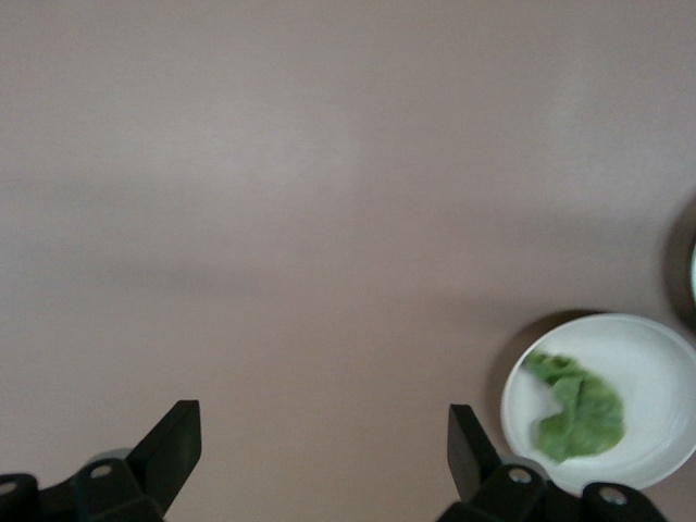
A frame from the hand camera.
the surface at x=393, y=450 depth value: 20 inches
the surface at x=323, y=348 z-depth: 19 inches
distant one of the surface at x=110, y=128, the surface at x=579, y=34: the surface at x=110, y=128
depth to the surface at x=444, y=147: 17 inches
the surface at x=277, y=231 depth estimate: 18 inches
